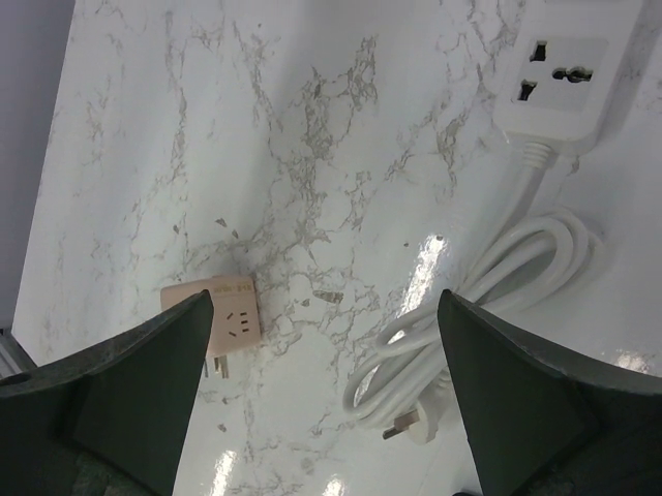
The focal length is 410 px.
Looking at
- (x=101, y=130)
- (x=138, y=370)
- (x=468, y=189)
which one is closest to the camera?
(x=138, y=370)

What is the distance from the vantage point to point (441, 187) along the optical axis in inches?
10.12

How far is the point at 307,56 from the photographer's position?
312 millimetres

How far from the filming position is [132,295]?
431mm

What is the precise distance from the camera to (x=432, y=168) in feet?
0.853

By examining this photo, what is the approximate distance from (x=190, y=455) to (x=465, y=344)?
35.6cm

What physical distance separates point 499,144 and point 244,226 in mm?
208

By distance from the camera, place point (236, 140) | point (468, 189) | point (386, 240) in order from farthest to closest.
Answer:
point (236, 140)
point (386, 240)
point (468, 189)

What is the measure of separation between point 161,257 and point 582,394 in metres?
0.399

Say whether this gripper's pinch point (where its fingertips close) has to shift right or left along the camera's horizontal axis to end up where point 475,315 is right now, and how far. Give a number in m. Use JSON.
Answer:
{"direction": "right", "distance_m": 0.045}

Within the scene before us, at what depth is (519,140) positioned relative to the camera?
0.718ft

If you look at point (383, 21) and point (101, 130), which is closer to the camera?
point (383, 21)

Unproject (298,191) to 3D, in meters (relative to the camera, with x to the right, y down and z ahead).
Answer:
(-0.024, -0.045, 0.316)

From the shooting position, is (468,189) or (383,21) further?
(383,21)

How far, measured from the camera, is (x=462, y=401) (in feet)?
0.413

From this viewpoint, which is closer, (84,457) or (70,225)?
(84,457)

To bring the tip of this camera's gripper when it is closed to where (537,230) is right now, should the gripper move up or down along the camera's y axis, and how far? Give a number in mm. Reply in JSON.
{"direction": "up", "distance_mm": 30}

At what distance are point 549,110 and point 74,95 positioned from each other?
534 mm

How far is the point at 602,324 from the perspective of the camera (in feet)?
0.695

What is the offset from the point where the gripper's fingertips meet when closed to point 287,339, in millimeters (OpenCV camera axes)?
(-32, 51, 173)

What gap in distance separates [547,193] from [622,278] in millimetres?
58

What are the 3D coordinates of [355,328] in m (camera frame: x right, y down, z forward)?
(0.019, 0.057, 0.290)

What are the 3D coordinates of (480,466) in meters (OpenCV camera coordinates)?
(0.042, 0.061, 0.112)

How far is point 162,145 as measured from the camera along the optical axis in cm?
40.5

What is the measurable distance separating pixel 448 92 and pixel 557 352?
0.207 meters

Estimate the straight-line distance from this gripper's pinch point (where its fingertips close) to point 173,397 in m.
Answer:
0.059

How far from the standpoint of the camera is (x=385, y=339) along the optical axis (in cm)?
25.2
